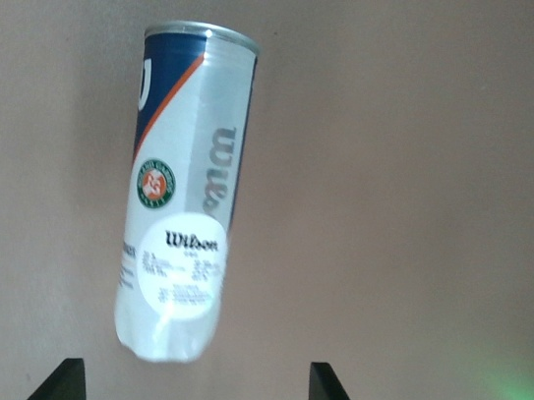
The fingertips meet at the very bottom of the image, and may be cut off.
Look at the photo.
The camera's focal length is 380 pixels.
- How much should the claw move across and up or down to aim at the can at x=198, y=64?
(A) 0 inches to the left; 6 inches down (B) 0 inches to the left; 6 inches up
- B
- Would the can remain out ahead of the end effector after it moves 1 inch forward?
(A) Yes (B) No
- A
